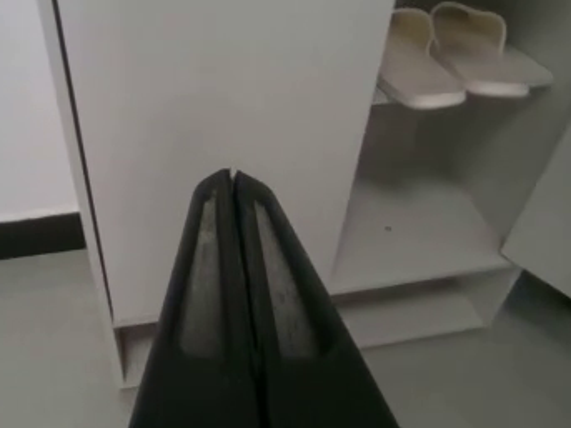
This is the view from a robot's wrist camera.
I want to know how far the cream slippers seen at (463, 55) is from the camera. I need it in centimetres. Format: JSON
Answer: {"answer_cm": 62.7}
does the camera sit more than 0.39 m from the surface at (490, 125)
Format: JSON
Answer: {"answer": true}
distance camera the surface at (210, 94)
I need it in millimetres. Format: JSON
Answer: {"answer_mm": 420}
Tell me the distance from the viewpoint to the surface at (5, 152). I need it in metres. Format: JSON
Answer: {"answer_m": 0.700}
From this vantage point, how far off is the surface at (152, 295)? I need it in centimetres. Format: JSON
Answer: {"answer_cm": 54.6}
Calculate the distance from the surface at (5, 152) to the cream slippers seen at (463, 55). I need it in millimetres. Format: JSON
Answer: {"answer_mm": 583}
